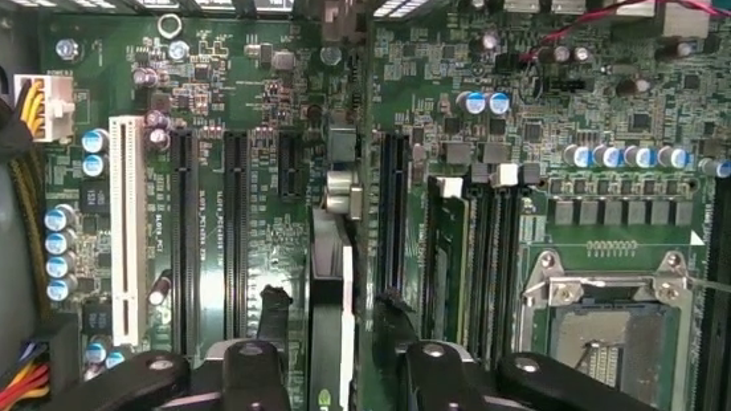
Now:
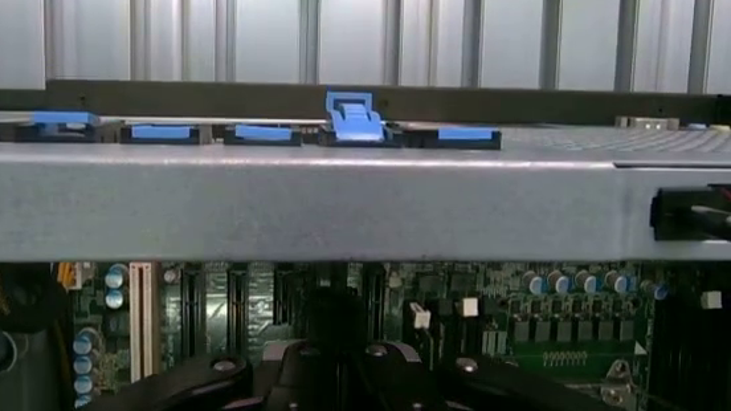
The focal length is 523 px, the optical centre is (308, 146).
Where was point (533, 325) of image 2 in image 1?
[577, 206]
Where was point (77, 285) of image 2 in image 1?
[47, 138]
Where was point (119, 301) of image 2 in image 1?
[99, 169]
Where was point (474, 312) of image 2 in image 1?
[512, 180]
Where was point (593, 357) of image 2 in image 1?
[644, 247]
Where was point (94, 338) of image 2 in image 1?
[70, 217]
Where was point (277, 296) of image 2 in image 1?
[283, 163]
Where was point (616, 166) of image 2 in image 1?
moved
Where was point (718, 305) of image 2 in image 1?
out of view
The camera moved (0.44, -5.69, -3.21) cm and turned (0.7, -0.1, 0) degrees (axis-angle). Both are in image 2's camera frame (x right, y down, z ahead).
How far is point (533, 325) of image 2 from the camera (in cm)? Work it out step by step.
In image 1: (577, 206)
Lens distortion: small
Without the rotation = (577, 206) rotated by (-0.7, 0.1, 0) degrees = (579, 213)
Parallax in y = 213 - 325 = -112 px
Pixels from centre = 213 - 146 = 67 px
Depth = (focal length × move down - pixels from centre × move ahead) / parallax = (523 × (-5.69) - 67 × (-3.21)) / (-112) = (-2975.87 - (-215.07)) / (-112) = -2760.8 / (-112) = 24.7 cm
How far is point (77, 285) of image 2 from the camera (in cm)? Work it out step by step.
In image 1: (47, 138)
Lens distortion: small
Without the rotation = (47, 138) rotated by (-0.7, 0.1, 0) degrees = (48, 144)
Parallax in y = 144 - 285 = -141 px
Pixels from centre = 144 - 146 = -2 px
Depth = (focal length × move down - pixels from centre × move ahead) / parallax = (523 × (-5.69) - (-2) × (-3.21)) / (-141) = (-2975.87 - 6.42) / (-141) = -2982.29 / (-141) = 21.2 cm
